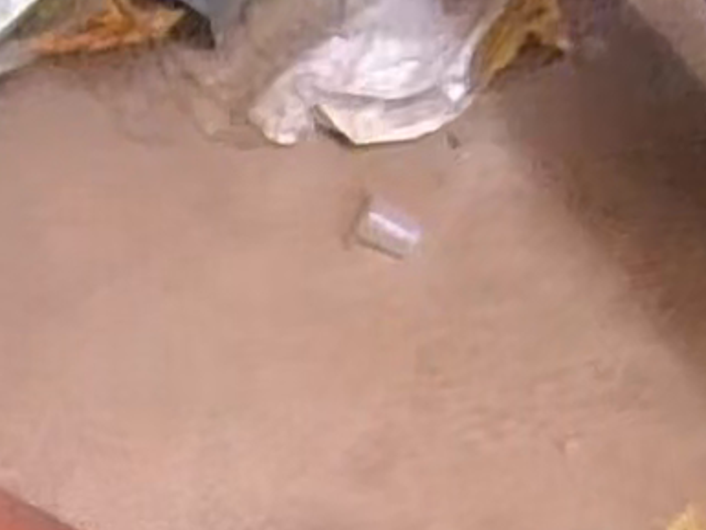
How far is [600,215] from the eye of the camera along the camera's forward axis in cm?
63.0

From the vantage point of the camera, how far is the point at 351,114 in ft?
2.045

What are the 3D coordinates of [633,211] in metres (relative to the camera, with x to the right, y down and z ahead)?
(0.125, -0.024, 0.628)

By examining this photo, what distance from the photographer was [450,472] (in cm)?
62.4

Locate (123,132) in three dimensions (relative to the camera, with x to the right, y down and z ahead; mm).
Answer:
(-105, -61, 642)

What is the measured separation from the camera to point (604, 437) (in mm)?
623

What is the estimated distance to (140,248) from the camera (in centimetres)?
64.0

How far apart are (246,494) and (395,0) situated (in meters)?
0.230

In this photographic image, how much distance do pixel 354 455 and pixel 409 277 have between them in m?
0.083

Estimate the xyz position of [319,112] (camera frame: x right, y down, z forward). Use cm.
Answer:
(-1.5, -6.8, 62.6)

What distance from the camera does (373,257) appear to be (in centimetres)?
63.1

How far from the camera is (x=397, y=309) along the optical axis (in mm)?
630

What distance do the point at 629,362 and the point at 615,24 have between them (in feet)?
0.495

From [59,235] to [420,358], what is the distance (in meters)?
0.175

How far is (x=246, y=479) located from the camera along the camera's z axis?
0.633 meters

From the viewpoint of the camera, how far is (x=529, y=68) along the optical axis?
0.632 m

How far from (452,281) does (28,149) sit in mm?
204

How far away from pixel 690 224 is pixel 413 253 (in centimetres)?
12.2
